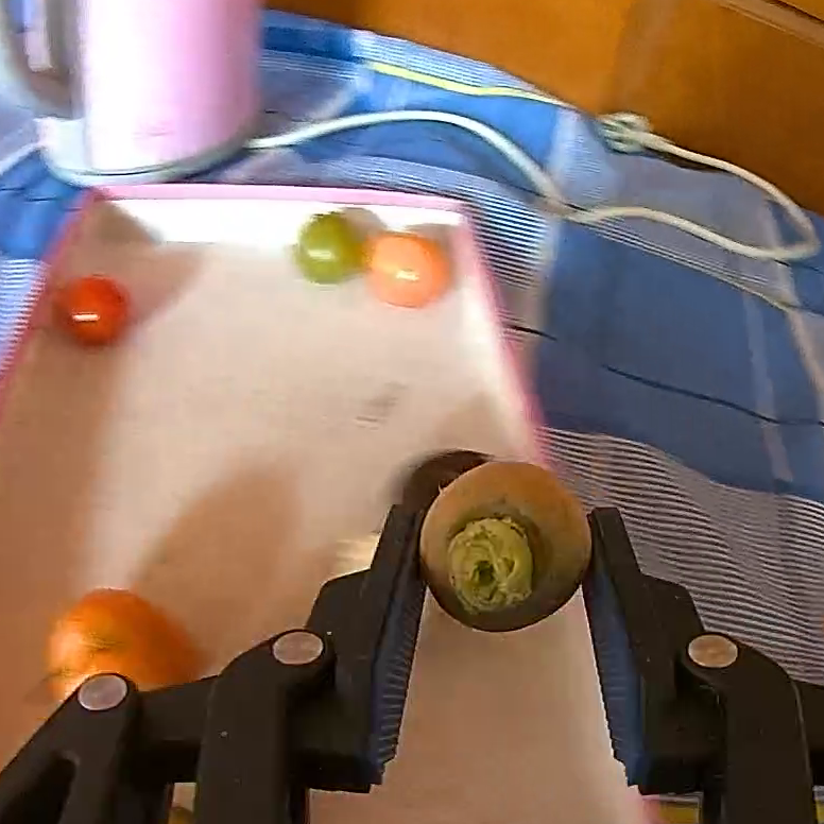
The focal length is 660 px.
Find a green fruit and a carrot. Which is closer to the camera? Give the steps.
Green fruit: at (329, 247), depth ~ 28.2 cm
Carrot: at (504, 555), depth ~ 10.3 cm
Depths: 10.3 < 28.2
Closer to the camera: carrot
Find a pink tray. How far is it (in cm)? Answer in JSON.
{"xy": [252, 399], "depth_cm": 23.9}
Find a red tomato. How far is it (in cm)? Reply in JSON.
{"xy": [90, 309], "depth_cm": 22.5}
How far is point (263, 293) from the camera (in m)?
0.282
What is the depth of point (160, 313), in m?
0.258
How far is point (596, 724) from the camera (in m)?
0.174
